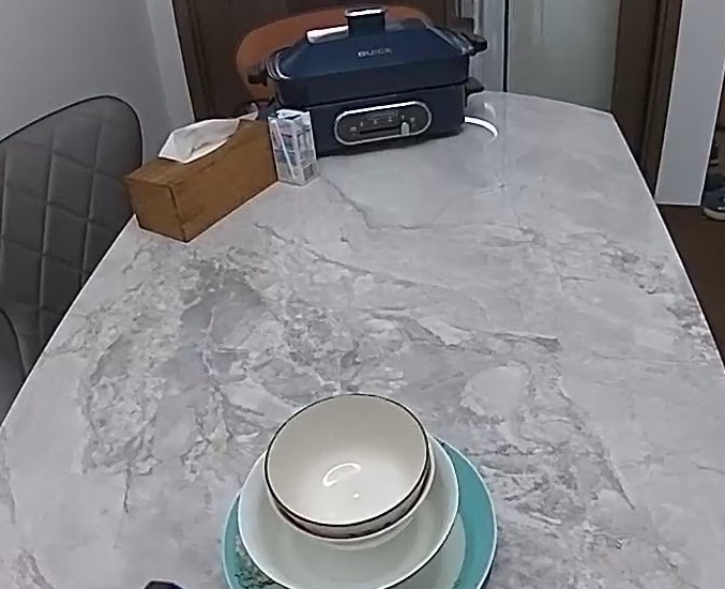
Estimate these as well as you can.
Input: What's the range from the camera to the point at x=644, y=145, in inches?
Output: 84.9
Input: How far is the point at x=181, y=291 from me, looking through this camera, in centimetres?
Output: 82.7
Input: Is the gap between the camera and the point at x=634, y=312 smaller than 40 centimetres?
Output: No.
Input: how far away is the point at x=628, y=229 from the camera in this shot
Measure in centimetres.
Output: 82.7
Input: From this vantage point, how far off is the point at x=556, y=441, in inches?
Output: 22.1
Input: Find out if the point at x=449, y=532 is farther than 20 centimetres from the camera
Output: Yes.
